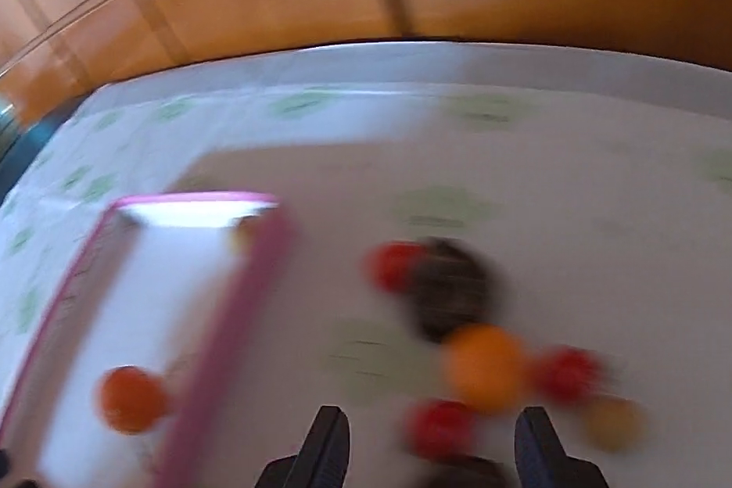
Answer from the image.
In this photo, with respect to the orange at 130,395, does the small red tomato at 443,427 appear left or right?
=> Right.
In image coordinates, must the shallow pink-rimmed tray at 160,292 move up or down to reach the small red tomato at 443,427?
=> Down.
Moving the shallow pink-rimmed tray at 160,292 so it sits at the small red tomato at 443,427: farther from the camera, or closer to the camera?
=> Closer.
Does the small red tomato at 443,427 stay within the width that fits between gripper fingers opened to 5 centimetres?
=> Yes.
Assuming the shallow pink-rimmed tray at 160,292 stays put, should the orange at 130,395 be carried down or up in the picture to reach it?
=> Up.
Which way must the small red tomato at 443,427 move to reach the shallow pink-rimmed tray at 160,292, left or right?
=> Left.
